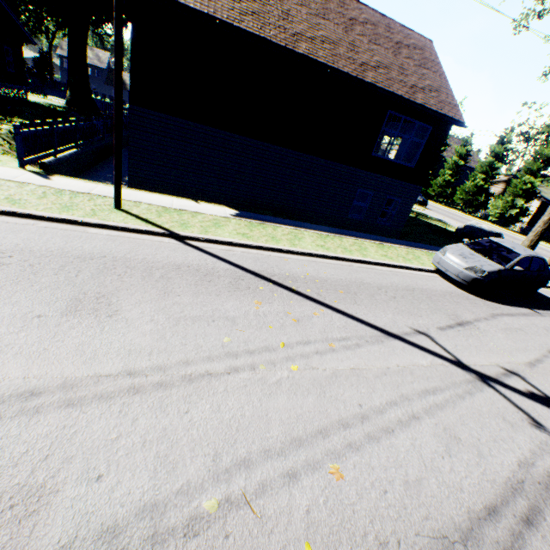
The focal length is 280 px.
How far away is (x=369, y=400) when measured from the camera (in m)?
3.83

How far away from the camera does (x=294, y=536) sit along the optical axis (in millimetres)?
2293

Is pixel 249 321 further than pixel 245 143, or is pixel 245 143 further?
pixel 245 143

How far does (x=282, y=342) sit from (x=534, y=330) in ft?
26.1

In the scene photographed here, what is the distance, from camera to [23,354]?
3113mm

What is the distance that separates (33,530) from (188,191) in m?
12.3

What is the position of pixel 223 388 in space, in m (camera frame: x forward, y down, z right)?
(3.40, 1.40, -0.63)

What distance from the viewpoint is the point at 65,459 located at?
2361 mm

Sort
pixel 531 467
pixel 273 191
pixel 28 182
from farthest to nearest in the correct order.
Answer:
pixel 273 191, pixel 28 182, pixel 531 467

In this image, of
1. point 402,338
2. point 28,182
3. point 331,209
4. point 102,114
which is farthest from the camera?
point 102,114

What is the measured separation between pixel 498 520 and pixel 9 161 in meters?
14.0

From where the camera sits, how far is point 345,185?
14594 millimetres

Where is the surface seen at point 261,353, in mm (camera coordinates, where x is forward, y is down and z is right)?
(4105, 1174, -199)

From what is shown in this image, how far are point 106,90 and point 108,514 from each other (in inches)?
4075

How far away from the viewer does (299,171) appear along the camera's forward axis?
44.5 ft

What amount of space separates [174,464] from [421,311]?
6.41 meters

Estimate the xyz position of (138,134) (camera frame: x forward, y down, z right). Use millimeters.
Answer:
(11094, -5668, -5495)

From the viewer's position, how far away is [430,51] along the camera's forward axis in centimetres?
1625

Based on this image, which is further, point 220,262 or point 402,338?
point 220,262

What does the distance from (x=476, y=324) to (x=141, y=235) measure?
28.6 ft

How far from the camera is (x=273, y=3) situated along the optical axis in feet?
38.0

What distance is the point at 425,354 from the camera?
5.22 metres

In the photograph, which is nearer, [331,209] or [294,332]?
[294,332]
